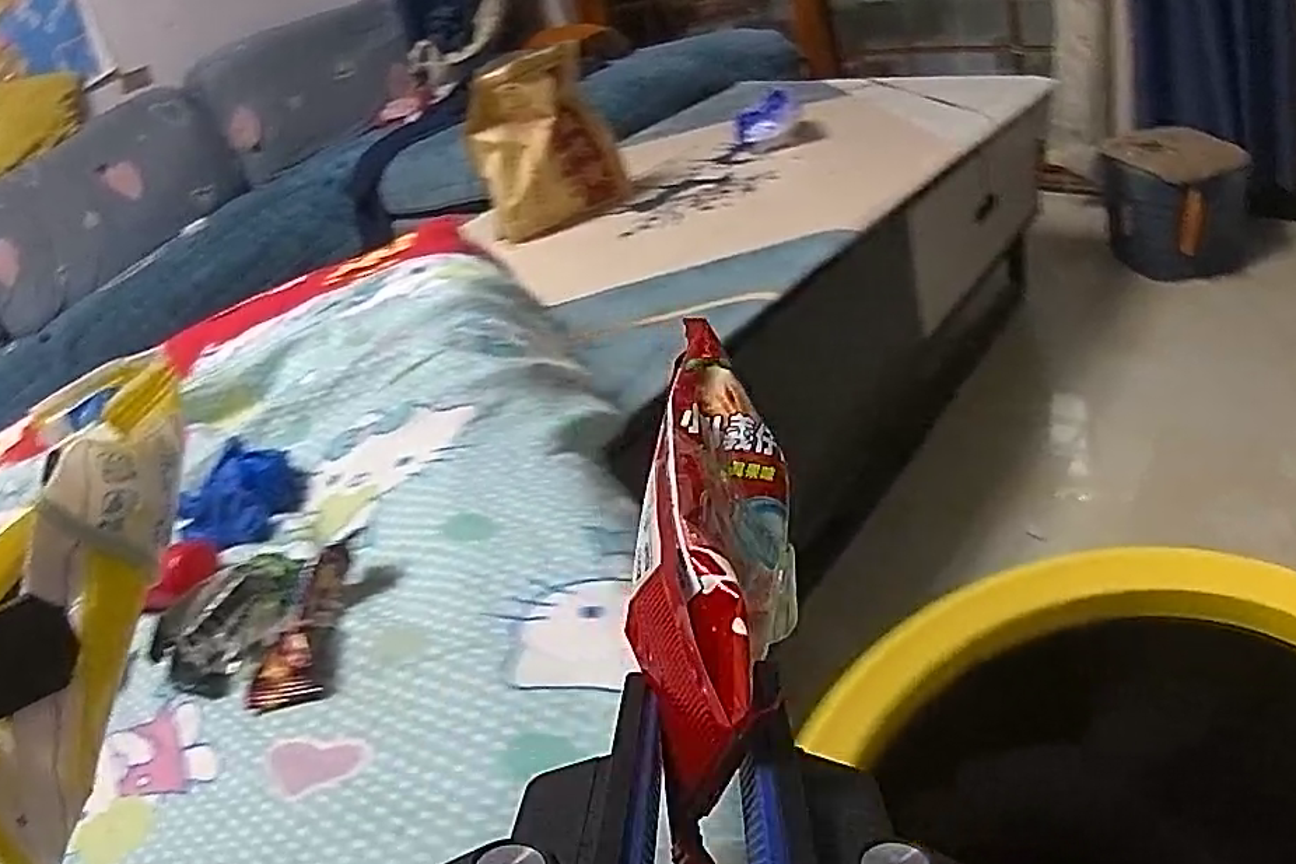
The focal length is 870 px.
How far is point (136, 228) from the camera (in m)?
2.220
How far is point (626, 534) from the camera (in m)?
0.344
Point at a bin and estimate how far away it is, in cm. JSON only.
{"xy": [1289, 773], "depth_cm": 28.8}
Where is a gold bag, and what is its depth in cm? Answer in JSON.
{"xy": [550, 167], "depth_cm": 107.7}
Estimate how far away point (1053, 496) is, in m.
1.112
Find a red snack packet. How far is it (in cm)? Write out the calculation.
Position in the image: (714, 565)
Opposite edges: (632, 591), (795, 617)
Size in pixels = sqrt((795 - 632)^2 + (617 - 591)^2) = 165 px
Real size: about 2.4 cm
Depth = focal length * real size / size in pixels = 870 * 2.4 / 165 = 12.7 cm
